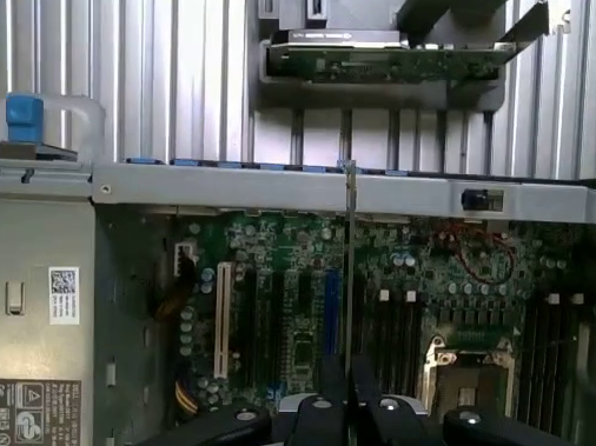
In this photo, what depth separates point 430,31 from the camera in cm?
37.0

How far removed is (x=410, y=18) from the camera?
34.7cm

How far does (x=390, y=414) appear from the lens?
0.338 ft

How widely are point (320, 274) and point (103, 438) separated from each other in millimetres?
190

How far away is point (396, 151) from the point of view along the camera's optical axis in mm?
381

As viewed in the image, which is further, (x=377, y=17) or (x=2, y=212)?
(x=377, y=17)

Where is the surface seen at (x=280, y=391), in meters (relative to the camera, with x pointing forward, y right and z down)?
(0.361, -0.013, 0.133)

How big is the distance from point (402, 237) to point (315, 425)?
28.0 centimetres

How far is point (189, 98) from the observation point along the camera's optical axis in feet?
1.205

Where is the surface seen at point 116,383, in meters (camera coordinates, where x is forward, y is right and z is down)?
(0.241, -0.095, 0.084)

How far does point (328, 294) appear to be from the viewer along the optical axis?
354 millimetres

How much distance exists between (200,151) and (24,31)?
0.523ft

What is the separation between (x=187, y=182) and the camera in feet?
0.663

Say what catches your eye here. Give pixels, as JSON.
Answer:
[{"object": "ram", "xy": [349, 265]}]

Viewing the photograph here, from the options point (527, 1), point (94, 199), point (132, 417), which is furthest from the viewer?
point (527, 1)

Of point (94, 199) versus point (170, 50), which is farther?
point (170, 50)

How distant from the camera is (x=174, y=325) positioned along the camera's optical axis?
13.99 inches

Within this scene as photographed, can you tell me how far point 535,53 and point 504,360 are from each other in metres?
0.256
